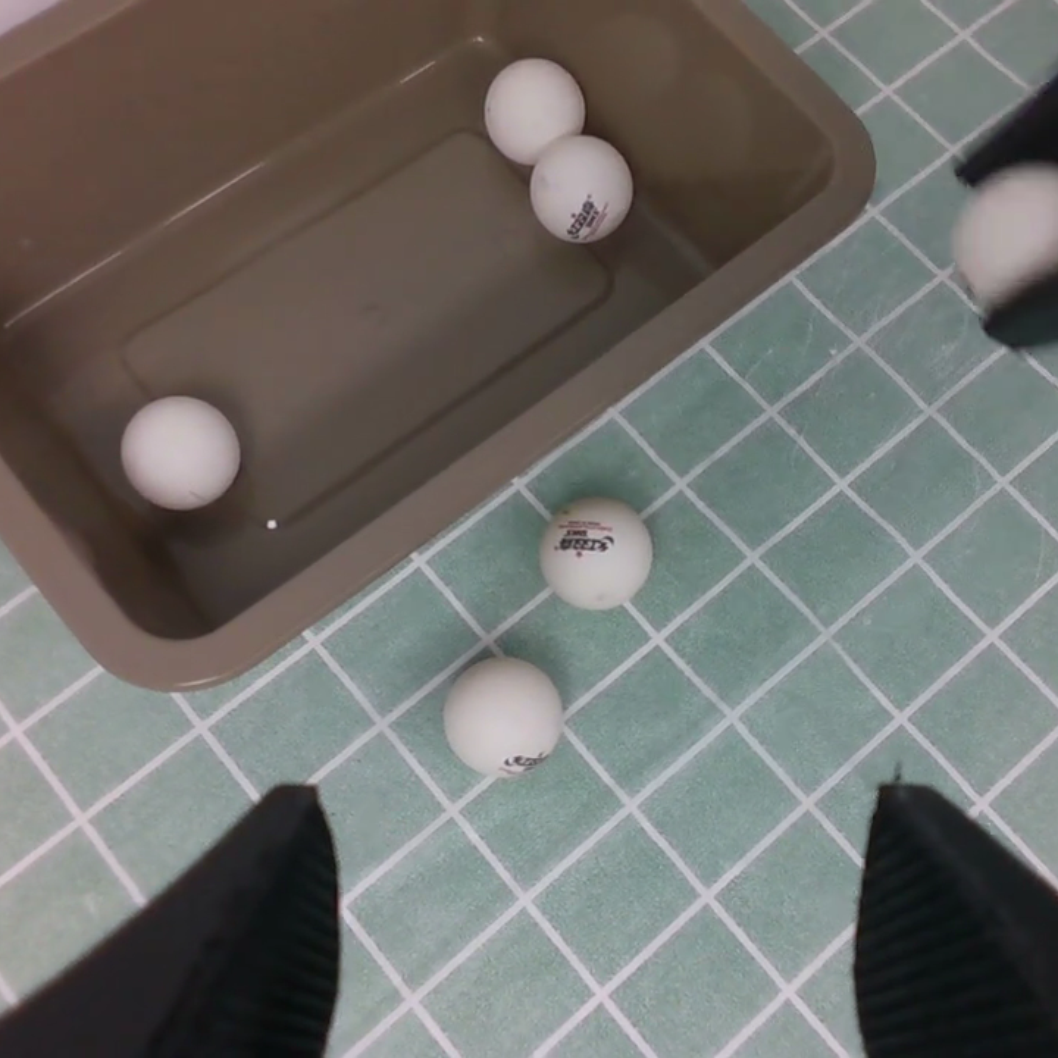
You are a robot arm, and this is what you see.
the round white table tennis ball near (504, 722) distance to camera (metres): 0.431
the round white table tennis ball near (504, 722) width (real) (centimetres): 3.9
